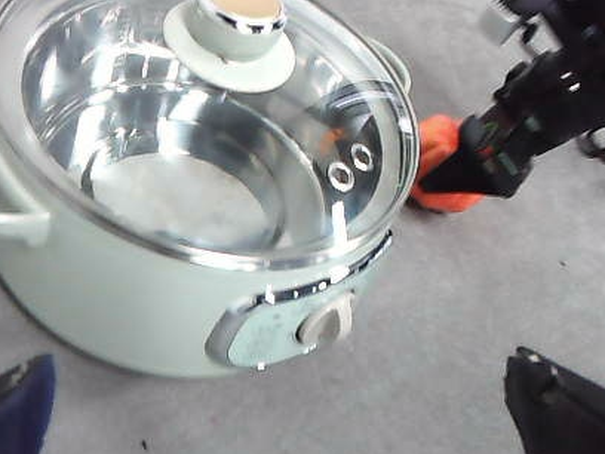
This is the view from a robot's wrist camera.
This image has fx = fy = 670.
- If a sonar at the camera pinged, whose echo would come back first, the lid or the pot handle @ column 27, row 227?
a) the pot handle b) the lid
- a)
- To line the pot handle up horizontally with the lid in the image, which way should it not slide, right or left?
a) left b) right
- a)
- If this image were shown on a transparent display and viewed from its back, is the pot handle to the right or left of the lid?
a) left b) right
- b)
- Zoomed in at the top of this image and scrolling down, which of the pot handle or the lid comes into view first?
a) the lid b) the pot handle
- a)
